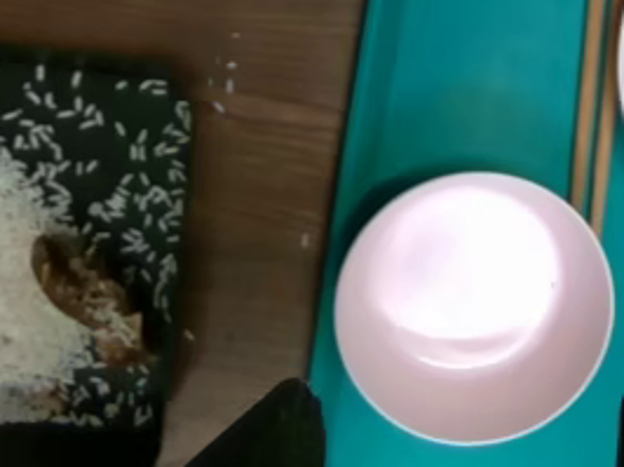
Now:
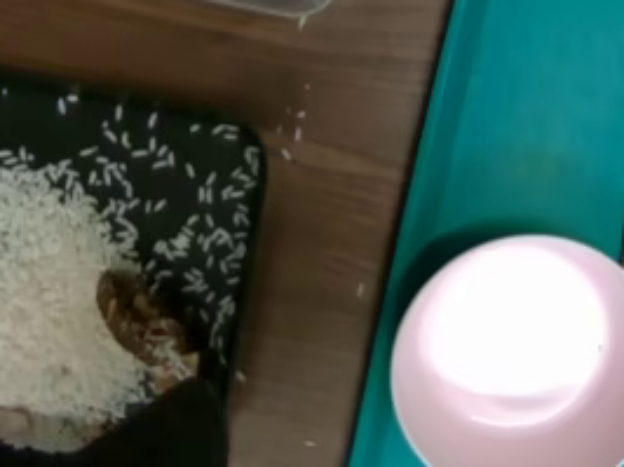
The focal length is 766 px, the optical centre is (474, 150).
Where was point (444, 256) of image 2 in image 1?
[380, 202]
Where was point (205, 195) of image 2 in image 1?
[137, 154]
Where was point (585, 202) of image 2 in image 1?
[528, 138]
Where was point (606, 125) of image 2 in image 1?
[546, 59]
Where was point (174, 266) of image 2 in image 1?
[112, 227]
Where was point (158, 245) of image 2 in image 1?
[93, 207]
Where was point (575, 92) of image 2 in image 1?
[513, 27]
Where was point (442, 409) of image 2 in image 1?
[391, 357]
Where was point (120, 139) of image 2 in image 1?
[44, 100]
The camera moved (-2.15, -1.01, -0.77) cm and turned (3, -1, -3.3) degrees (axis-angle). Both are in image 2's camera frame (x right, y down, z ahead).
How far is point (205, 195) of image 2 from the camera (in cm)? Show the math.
Same point in image 1: (137, 154)
Lens distortion: small
With the camera's turn undone = (137, 154) rotated by (-3, 1, 3.3) degrees = (152, 175)
Parallax in x = 152 − 205 = -53 px
Pixels from centre = 152 − 474 = -322 px
Depth = (focal length × move right − pixels from centre × move ahead) ÷ parallax = (766 × (-2.15) − (-322) × (-0.77)) ÷ (-53) = (-1646.9 − 247.94) ÷ (-53) = -1894.84 ÷ (-53) = 35.8 cm
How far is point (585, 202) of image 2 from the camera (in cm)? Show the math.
Same point in image 1: (528, 138)
Lens distortion: small
With the camera's turn undone = (528, 138) rotated by (-3, 1, 3.3) degrees = (541, 182)
Parallax in x = 541 − 585 = -44 px
Pixels from centre = 541 − 474 = 67 px
Depth = (focal length × move right − pixels from centre × move ahead) ÷ parallax = (766 × (-2.15) − 67 × (-0.77)) ÷ (-44) = (-1646.9 − (-51.59)) ÷ (-44) = -1595.31 ÷ (-44) = 36.3 cm
